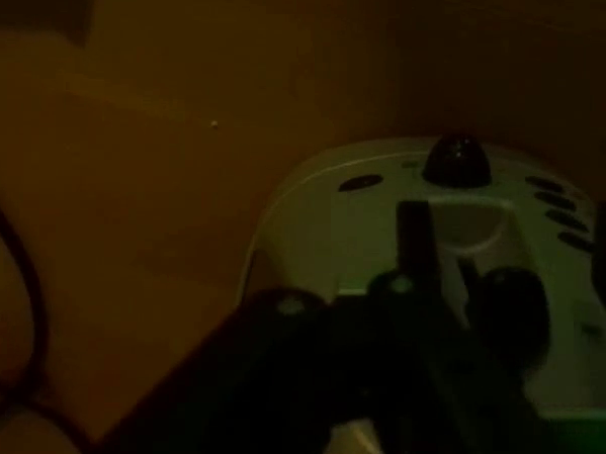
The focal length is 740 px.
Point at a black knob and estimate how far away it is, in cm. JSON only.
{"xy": [456, 161], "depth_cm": 28.2}
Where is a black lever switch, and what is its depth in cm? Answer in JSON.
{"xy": [510, 318], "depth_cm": 20.3}
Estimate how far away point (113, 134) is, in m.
0.33
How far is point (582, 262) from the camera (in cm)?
24.1
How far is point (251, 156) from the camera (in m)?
0.34
